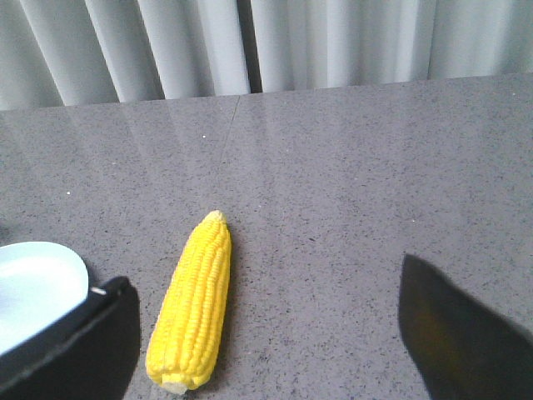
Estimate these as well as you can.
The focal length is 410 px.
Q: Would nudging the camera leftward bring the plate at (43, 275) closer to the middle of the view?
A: Yes.
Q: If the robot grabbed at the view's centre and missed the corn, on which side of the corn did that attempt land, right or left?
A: Right.
